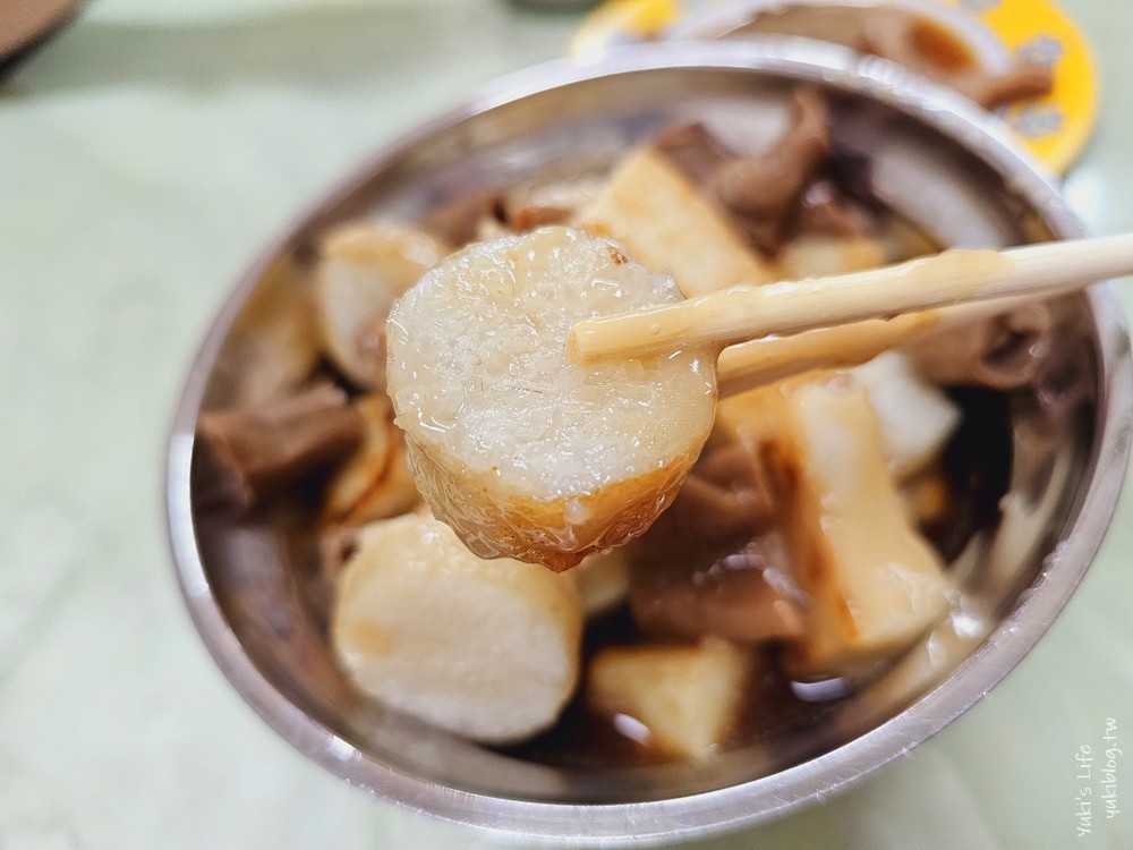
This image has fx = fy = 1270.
Query: Less than 10 inches between the lens and pixel [1028, 627]? True or false?
Result: True
Query: Does the gap between the lens and the dark brown meat piece seen at [715, 559] exceed 10 inches? True or false?
Result: False
Query: Compare the depth of pixel [1088, 179] and pixel [987, 184]. Which is farther?
Result: Pixel [1088, 179]
Query: Say how far pixel [1028, 627] is from the dark brown meat piece seen at [715, 559].
Result: 1.7 inches
